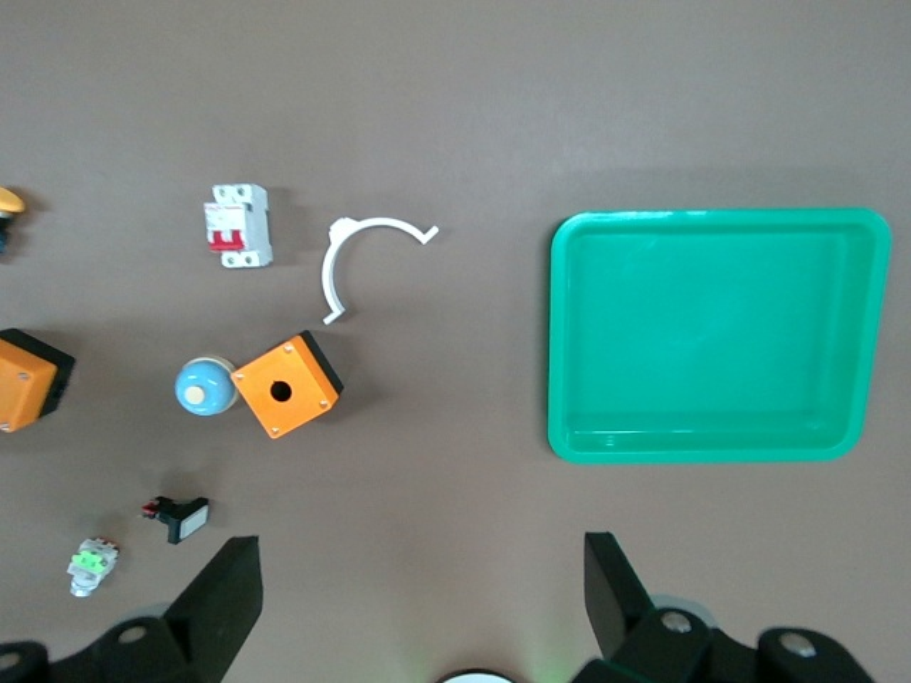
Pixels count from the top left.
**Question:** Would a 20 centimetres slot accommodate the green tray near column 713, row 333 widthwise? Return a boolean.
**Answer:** false

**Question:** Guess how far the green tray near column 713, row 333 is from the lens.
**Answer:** 58.2 centimetres

